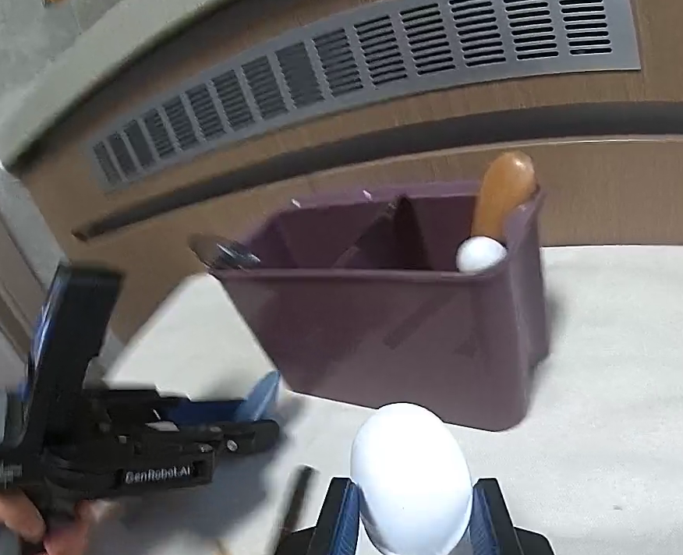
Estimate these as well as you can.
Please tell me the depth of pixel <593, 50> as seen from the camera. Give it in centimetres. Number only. 27.2
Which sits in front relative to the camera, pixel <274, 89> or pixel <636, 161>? pixel <636, 161>
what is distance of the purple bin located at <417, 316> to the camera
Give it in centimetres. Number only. 21.6
